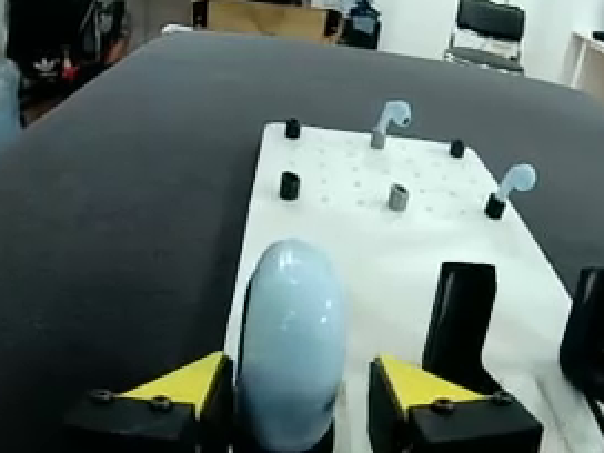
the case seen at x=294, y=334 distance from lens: 0.094 m
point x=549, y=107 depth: 0.519 m
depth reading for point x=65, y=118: 0.328 m
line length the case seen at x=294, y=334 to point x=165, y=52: 0.501 m
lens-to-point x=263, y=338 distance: 0.096 m
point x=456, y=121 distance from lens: 0.420 m
